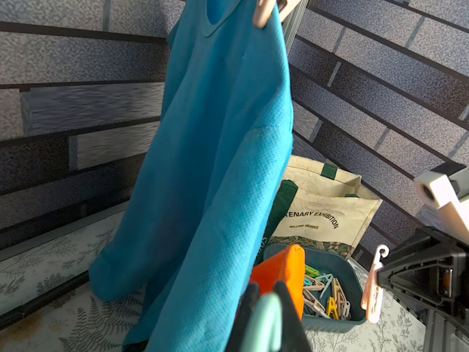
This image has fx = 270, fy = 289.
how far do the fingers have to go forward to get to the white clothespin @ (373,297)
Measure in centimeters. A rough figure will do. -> Approx. 13 centimeters.
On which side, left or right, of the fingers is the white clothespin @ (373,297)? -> Right.
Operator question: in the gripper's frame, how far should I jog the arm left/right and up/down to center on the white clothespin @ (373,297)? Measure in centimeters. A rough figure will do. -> Right: 12 centimeters, then down: 19 centimeters.
